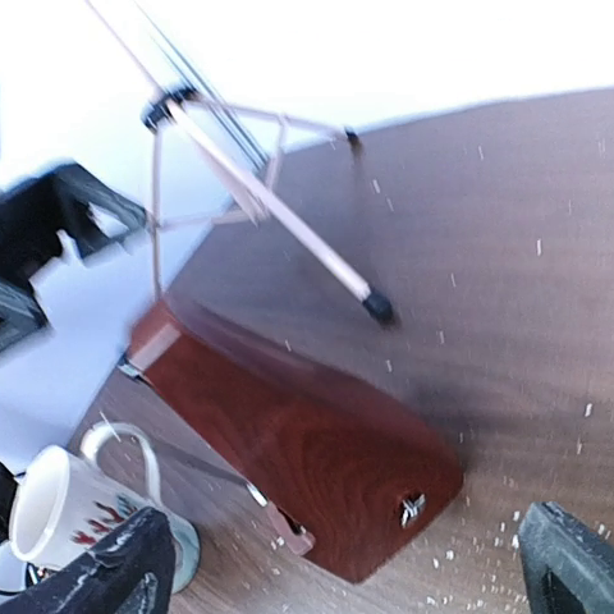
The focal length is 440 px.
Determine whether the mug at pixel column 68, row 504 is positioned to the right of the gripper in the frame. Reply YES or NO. NO
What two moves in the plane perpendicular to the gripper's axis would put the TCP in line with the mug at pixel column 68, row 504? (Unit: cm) 18.1 centimetres left, then 12.5 centimetres down.
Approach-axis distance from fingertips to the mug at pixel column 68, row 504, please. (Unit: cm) 9.5 centimetres forward.
